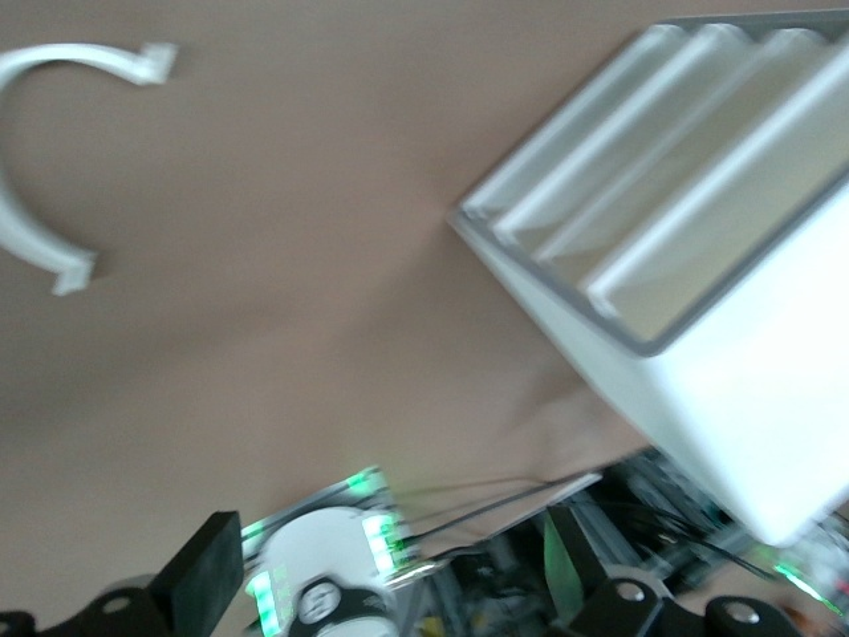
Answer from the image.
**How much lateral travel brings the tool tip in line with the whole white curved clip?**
Seen from the wrist camera, the whole white curved clip is offset from the fingertips by 0.285m left.

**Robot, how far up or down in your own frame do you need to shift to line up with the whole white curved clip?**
The gripper's vertical error to the whole white curved clip, expressed in its own frame, is 0.106m up.

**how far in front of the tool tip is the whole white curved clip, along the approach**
The forward distance from the fingertips along the gripper's axis to the whole white curved clip is 0.217m.

